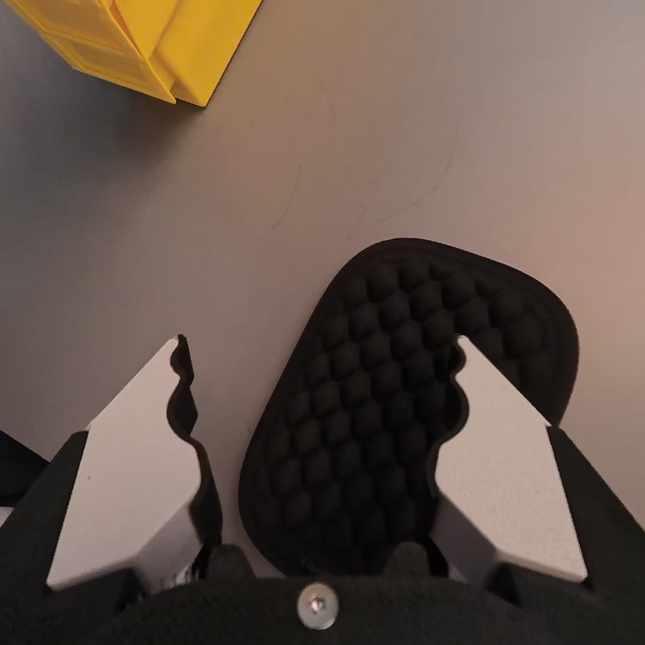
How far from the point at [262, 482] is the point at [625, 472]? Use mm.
167
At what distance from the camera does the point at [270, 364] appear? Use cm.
20.6
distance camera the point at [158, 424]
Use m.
0.085
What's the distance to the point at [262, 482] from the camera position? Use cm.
17.2
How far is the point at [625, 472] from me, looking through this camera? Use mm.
151
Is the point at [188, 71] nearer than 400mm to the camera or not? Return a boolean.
true
